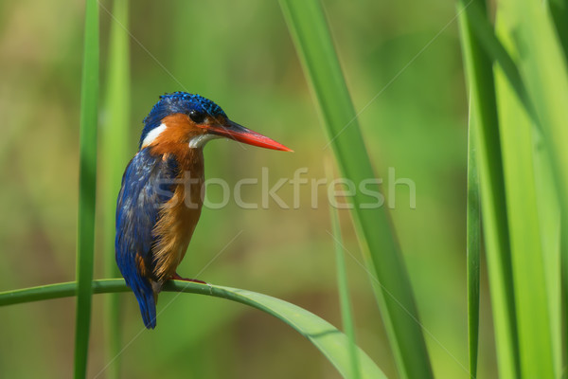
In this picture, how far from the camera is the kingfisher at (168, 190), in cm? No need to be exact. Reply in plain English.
From where the picture was taken, the kingfisher at (168, 190) is about 38 cm away.
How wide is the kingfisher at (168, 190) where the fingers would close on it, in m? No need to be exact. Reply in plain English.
The kingfisher at (168, 190) is roughly 0.04 m across.
